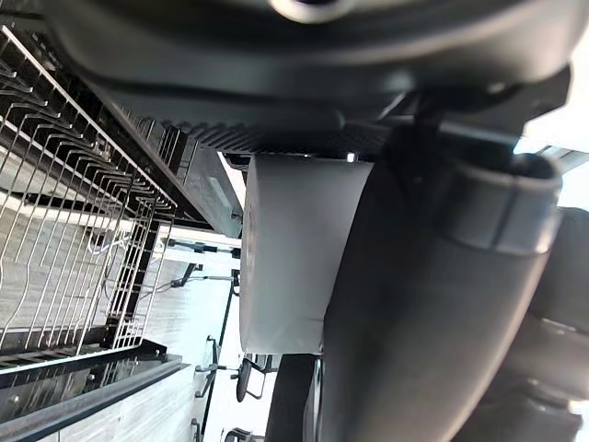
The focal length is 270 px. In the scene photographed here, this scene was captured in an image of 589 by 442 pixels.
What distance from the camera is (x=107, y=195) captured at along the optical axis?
0.532 meters

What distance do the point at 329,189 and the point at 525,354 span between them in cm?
6.0

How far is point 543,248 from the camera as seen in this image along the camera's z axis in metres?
0.046

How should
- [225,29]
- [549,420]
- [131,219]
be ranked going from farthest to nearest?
1. [131,219]
2. [549,420]
3. [225,29]

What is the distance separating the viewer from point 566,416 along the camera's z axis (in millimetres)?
63

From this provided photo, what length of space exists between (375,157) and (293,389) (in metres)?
0.080

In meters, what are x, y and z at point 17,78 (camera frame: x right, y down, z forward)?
(-0.292, -0.158, 0.261)

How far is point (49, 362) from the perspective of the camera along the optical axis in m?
0.395

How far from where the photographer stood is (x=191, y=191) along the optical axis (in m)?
0.460

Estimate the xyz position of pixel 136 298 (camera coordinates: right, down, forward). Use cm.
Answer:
(-39.1, 14.3, 62.3)

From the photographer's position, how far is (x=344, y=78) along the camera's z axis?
0.044 meters

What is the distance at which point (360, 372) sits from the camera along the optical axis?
0.198 feet

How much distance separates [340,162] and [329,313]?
4.3cm

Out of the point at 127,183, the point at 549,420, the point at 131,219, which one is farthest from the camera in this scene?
the point at 131,219

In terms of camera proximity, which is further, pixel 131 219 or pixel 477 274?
pixel 131 219

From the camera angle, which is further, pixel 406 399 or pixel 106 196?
pixel 106 196

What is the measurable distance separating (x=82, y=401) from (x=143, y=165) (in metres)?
0.348

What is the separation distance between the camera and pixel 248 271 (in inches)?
3.33

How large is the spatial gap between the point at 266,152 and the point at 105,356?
601 millimetres

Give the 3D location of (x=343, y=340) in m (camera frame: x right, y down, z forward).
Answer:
(0.009, 0.025, 0.066)

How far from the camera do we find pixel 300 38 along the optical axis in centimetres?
3.9

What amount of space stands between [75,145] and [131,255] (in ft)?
0.984

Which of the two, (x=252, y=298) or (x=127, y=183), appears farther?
(x=127, y=183)
